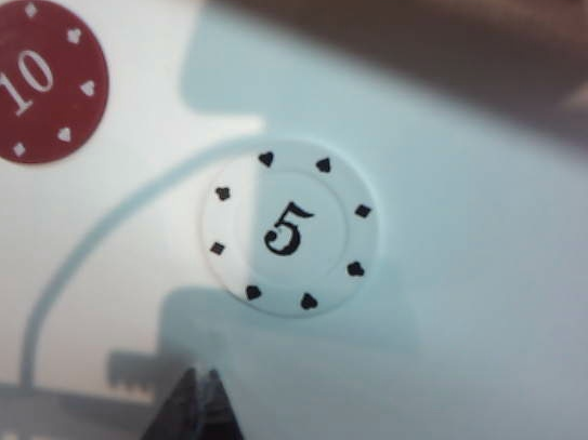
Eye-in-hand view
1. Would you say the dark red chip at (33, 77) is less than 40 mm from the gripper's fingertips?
no
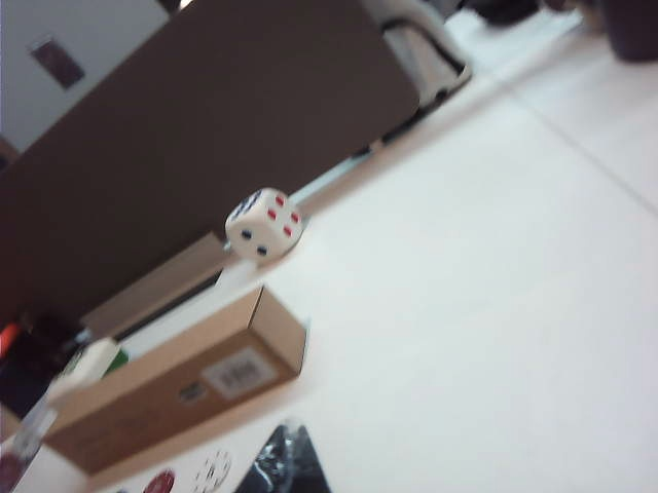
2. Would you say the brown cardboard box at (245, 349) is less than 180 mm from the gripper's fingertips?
no
